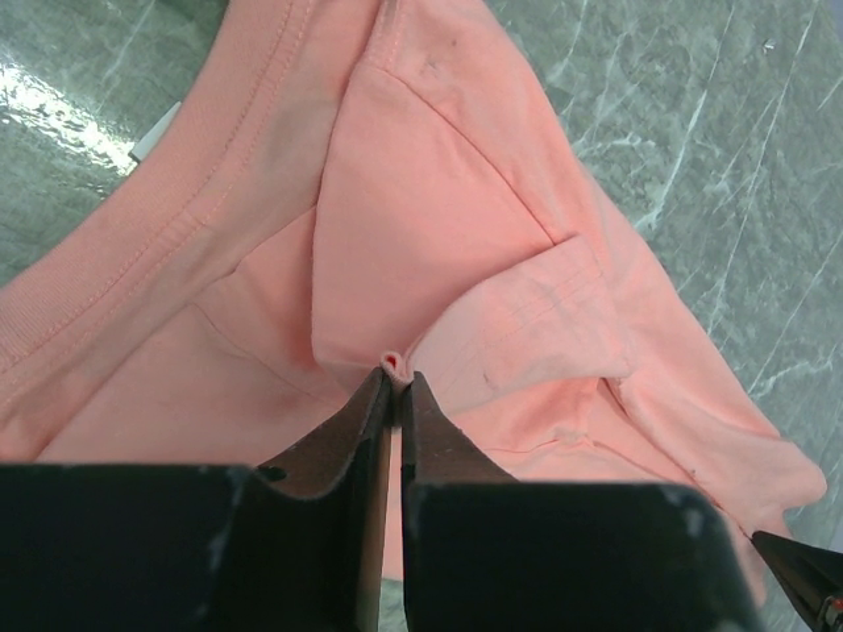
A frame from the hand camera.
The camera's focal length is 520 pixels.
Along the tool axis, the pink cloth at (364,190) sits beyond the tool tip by 8.9 cm.
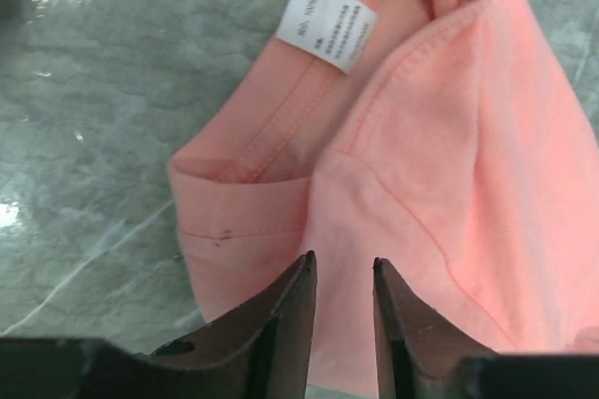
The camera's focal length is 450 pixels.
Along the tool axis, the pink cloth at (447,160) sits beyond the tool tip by 5.2 cm.
